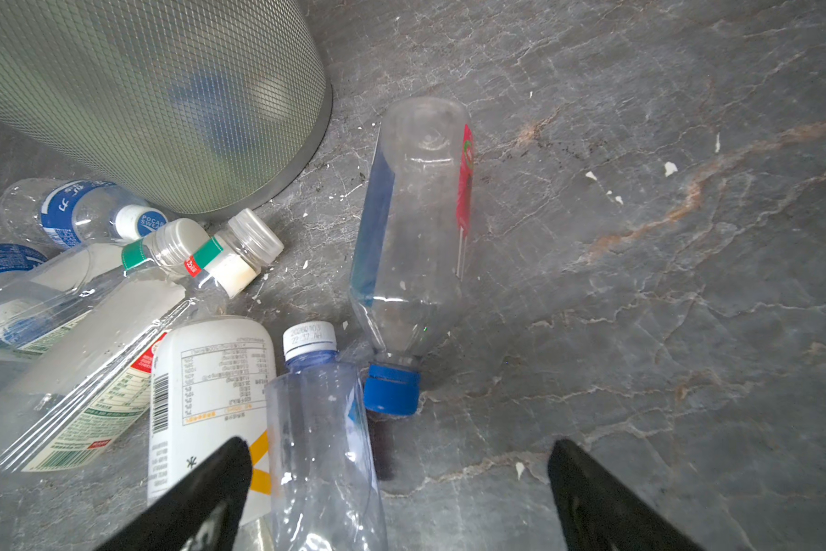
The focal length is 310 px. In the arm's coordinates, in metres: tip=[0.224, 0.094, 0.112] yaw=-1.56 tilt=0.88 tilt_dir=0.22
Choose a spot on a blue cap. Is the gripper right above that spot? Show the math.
Blue cap: at (391, 385)
Spot straight below the gripper: (439, 429)
Error right in the image: about -0.019 m
Error up in the image: about 0.022 m
Image right, in the arm's axes = (cos(yaw), sin(yaw)) = (cos(-1.56), sin(-1.56)) = (0.011, -1.000)
Image up, in the arm's axes = (-sin(yaw), cos(yaw)) = (1.000, 0.011)
Move = error right * image right + error up * image up = -0.019 * (0.011, -1.000) + 0.022 * (1.000, 0.011) = (0.022, 0.019) m
New position = tip + move = (0.224, 0.094) + (0.022, 0.019) = (0.246, 0.113) m
Distance to move = sqrt(0.022^2 + 0.019^2) = 0.029 m
Lined up (within 0.02 m)? 0.029 >= 0.02, so no
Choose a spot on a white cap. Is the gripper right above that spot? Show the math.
White cap: at (311, 335)
Spot straight below the gripper: (439, 429)
Error right in the image: about -0.069 m
Error up in the image: about 0.050 m
Image right, in the arm's axes = (cos(yaw), sin(yaw)) = (cos(-1.56), sin(-1.56)) = (0.011, -1.000)
Image up, in the arm's axes = (-sin(yaw), cos(yaw)) = (1.000, 0.011)
Move = error right * image right + error up * image up = -0.069 * (0.011, -1.000) + 0.050 * (1.000, 0.011) = (0.049, 0.070) m
New position = tip + move = (0.224, 0.094) + (0.049, 0.070) = (0.273, 0.164) m
Distance to move = sqrt(0.049^2 + 0.070^2) = 0.085 m
Lined up (within 0.02 m)? 0.085 >= 0.02, so no
